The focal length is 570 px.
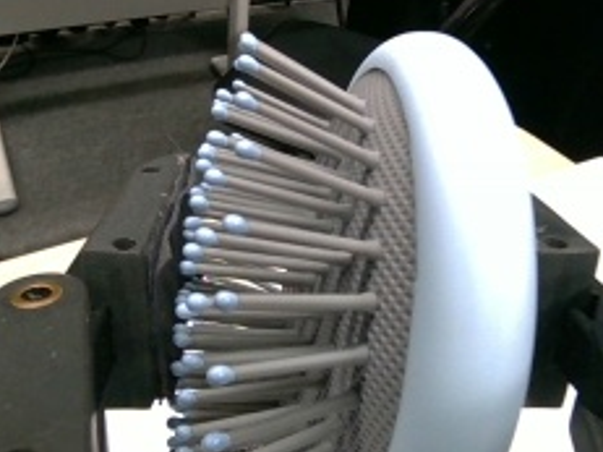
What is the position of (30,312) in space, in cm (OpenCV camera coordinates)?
(-3.4, 1.1, 7.0)

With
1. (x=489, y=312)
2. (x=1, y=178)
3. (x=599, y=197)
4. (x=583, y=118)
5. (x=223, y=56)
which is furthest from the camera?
(x=223, y=56)

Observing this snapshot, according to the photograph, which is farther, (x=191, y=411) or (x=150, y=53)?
(x=150, y=53)

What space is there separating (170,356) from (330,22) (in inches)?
87.24

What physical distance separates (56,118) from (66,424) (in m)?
1.681

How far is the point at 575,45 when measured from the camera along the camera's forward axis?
111.3cm

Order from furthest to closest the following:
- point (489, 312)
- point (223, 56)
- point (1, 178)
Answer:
point (223, 56)
point (1, 178)
point (489, 312)

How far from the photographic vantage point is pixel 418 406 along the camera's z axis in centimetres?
7.2

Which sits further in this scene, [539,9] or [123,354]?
[539,9]

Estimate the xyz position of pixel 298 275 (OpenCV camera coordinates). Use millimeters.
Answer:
(-1, 8, 92)

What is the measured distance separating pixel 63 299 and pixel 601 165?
49.7 centimetres

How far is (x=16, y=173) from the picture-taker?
1369mm

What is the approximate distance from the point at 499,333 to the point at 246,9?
1.702 metres

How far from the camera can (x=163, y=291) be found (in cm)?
8.5

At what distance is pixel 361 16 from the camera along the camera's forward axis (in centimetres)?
134.9

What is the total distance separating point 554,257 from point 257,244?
0.044 m

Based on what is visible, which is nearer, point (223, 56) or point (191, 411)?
point (191, 411)

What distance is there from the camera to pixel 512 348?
70 mm

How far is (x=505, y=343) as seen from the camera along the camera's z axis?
2.74 inches

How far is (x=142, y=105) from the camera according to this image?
1662 millimetres

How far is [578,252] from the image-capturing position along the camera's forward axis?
0.084 m

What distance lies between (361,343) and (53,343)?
0.042 m

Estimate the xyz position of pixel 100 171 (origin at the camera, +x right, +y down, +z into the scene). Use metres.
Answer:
(-0.513, -0.140, 1.418)
